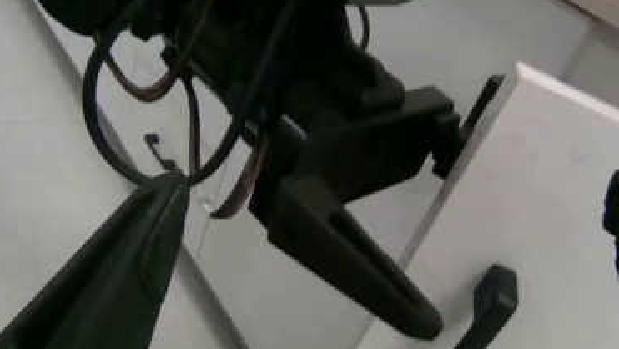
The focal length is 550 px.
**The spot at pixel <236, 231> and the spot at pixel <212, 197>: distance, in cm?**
about 8.5cm

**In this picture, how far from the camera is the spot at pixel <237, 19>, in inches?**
about 9.6in

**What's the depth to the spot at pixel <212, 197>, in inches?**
about 36.0in

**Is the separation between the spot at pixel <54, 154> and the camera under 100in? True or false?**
true

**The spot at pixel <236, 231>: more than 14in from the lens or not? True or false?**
true

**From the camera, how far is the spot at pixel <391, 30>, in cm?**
about 57.4cm

